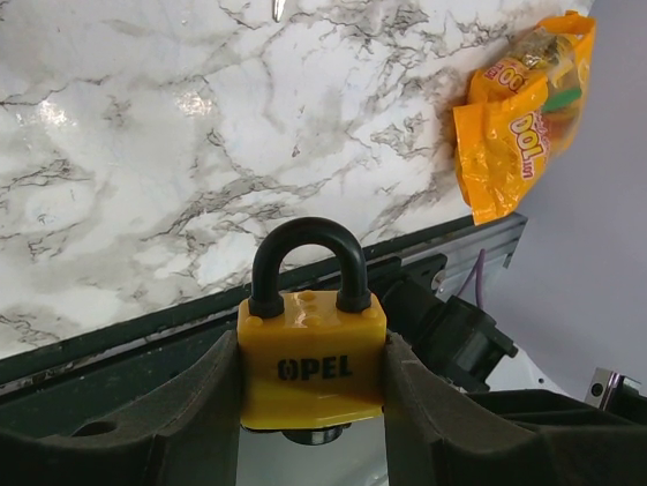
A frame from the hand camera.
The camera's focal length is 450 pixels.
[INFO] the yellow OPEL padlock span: 64 mm
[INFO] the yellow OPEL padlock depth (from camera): 128 mm
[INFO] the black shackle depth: 125 mm
